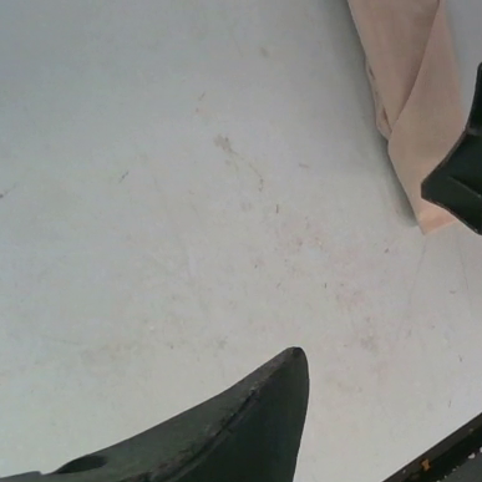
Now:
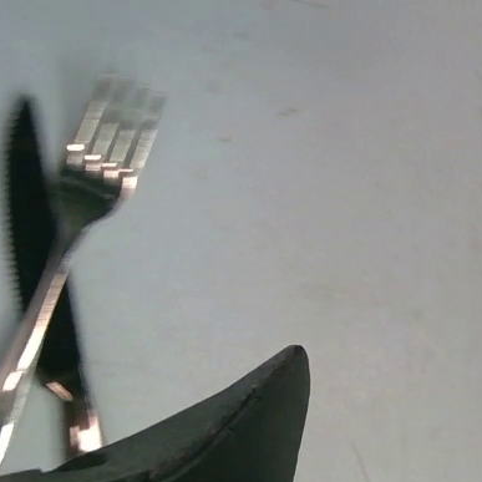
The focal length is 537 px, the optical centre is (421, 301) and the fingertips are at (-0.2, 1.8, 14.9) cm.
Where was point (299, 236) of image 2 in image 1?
[56, 309]
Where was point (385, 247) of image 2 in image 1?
[158, 291]
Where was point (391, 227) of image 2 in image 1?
[158, 271]
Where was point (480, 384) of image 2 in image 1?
[317, 386]
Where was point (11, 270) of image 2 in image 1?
out of view
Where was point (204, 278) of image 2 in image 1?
out of view
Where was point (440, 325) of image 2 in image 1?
[250, 345]
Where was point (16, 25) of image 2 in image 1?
out of view
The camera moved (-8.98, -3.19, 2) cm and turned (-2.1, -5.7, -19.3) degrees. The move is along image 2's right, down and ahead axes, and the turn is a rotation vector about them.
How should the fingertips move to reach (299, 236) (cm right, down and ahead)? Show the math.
In image 1: (56, 309)
Lens distortion: small
With the camera's turn undone = (56, 309) rotated by (2.1, 5.7, 19.3) degrees = (147, 184)
Parallax in x = 147 - 299 = -152 px
Pixels from centre = 147 - 421 = -274 px
Depth = (focal length · move right - pixels from centre · move ahead) / parallax = (537 · (-8.98) - (-274) · 2) / (-152) = (-4822.26 - (-548)) / (-152) = -4274.26 / (-152) = 28.1 cm
Right of the camera = (x - centre x) · depth / focal length = (299 - 421) · 28.1 / 537 = -6.4 cm
Down from the camera = (y - centre y) · depth / focal length = (236 - 301) · 28.1 / 537 = -3.4 cm
Offset = (right, down, depth) - fingertips = (-6.4, -3.4, 28.1) - (-0.2, 1.8, 14.9) = (-6.2, -5.2, 13.2) cm
If I closed now, would that point be between the fingertips? no
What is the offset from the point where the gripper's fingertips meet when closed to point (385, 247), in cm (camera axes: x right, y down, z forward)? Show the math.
In image 1: (158, 291)
Lens distortion: small
With the camera's turn undone = (158, 291) rotated by (2.1, 5.7, 19.3) degrees = (240, 198)
Parallax in x = 240 - 385 = -145 px
Pixels from centre = 240 - 421 = -181 px
Depth = (focal length · move right - pixels from centre · move ahead) / parallax = (537 · (-8.98) - (-181) · 2) / (-145) = (-4822.26 - (-362)) / (-145) = -4460.26 / (-145) = 30.8 cm
Right of the camera = (x - centre x) · depth / focal length = (385 - 421) · 30.8 / 537 = -2.1 cm
Down from the camera = (y - centre y) · depth / focal length = (247 - 301) · 30.8 / 537 = -3.1 cm
Offset = (right, down, depth) - fingertips = (-2.1, -3.1, 30.8) - (-0.2, 1.8, 14.9) = (-1.9, -4.9, 15.9) cm
If I closed now, would that point be between the fingertips? no
